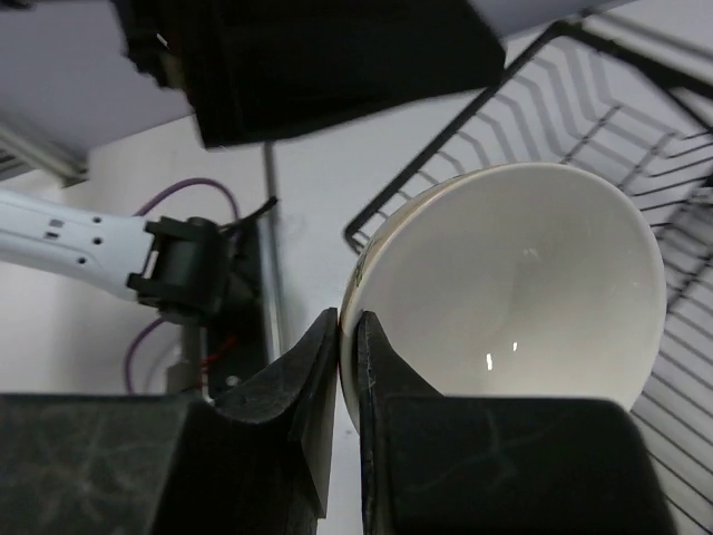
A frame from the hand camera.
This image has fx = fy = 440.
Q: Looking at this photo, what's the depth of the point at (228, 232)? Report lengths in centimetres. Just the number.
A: 49.8
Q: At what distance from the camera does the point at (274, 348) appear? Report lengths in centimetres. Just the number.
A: 45.4
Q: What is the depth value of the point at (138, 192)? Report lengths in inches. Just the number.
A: 23.4
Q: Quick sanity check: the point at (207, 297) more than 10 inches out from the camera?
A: Yes
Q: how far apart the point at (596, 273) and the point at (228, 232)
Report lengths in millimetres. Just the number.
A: 416
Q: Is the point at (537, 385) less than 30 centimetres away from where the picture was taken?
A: Yes
